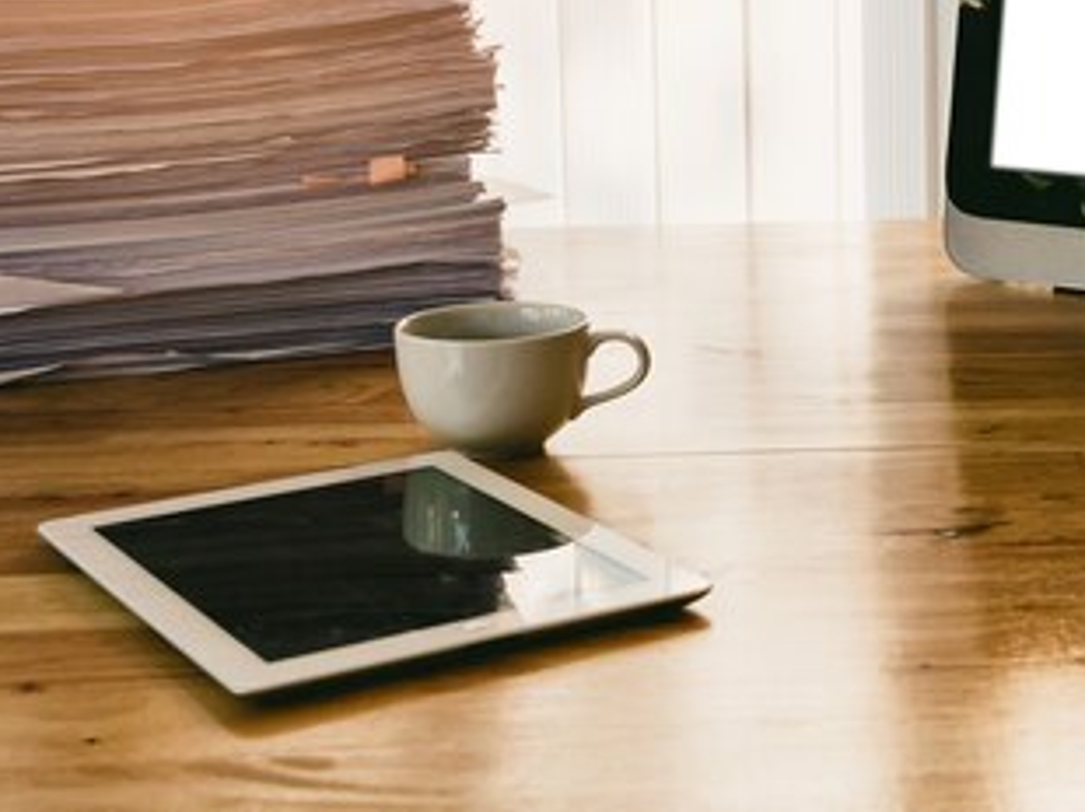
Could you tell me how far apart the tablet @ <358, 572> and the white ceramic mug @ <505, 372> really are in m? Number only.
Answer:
0.19
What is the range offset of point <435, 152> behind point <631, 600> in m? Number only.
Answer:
0.47
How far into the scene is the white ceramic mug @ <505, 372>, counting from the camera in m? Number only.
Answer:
1.49
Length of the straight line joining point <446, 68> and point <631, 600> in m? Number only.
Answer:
0.54
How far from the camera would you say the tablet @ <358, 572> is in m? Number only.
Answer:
1.33
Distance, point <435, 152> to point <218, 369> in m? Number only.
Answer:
0.17
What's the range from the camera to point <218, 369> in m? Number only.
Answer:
1.73
